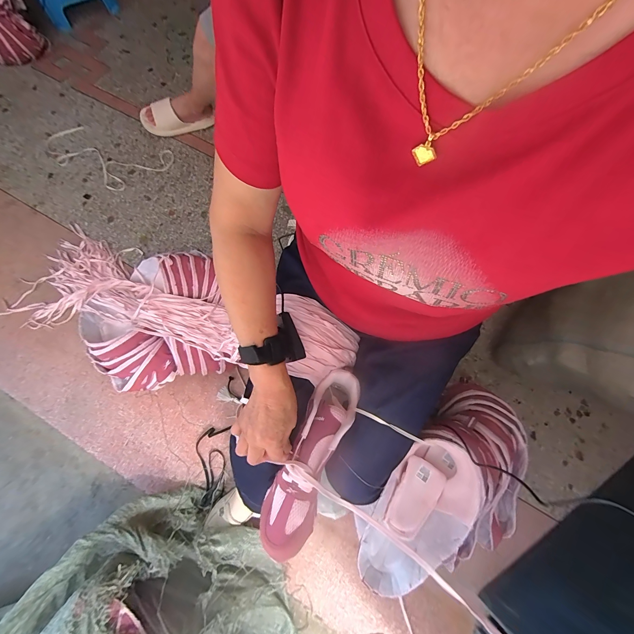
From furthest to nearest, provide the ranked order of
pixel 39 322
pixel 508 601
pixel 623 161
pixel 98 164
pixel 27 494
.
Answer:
pixel 98 164 → pixel 39 322 → pixel 27 494 → pixel 508 601 → pixel 623 161

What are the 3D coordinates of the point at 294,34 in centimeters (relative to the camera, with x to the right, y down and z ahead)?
(-1.3, -16.3, 16.7)

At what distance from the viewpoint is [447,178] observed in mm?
180

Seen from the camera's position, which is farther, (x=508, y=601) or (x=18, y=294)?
(x=18, y=294)

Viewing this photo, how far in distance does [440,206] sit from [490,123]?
0.048 metres

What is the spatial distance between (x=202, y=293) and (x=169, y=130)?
858mm

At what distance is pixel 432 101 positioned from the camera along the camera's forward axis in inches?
6.44

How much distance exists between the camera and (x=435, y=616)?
0.719 meters

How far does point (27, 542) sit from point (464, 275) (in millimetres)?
1335

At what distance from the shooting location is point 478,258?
0.199m

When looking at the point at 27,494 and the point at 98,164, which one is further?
the point at 98,164

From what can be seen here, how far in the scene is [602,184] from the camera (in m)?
0.151

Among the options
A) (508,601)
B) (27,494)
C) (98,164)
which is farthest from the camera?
(98,164)

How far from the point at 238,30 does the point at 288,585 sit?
102.2cm

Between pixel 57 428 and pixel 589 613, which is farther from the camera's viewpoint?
pixel 57 428

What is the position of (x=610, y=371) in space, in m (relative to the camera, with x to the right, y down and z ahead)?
(0.666, 0.125, 0.658)

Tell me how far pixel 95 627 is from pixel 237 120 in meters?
0.865

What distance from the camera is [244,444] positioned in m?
0.394

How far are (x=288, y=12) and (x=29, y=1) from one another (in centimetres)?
253.2

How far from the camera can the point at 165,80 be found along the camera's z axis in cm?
142.3

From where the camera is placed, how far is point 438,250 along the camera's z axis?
208 millimetres

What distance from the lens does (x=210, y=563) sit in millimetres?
660

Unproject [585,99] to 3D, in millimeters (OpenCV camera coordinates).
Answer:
(129, -105, 139)
